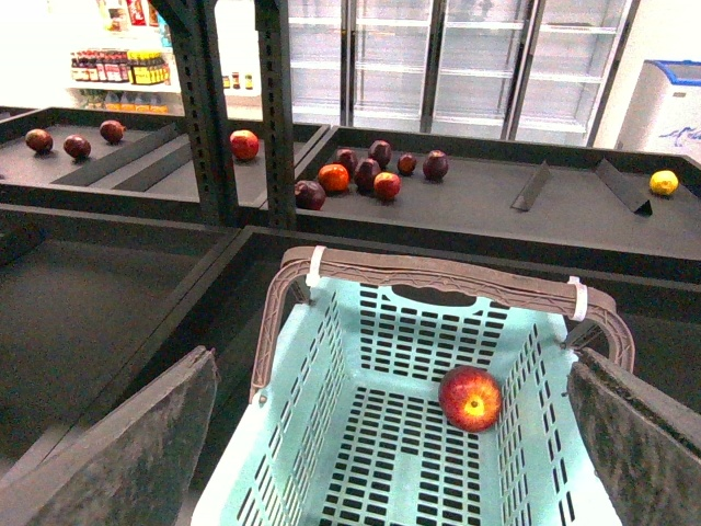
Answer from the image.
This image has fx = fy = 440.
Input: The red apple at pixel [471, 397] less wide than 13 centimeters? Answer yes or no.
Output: Yes.
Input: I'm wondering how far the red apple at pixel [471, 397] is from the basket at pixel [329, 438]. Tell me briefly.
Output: Straight line: 18.3 centimeters.
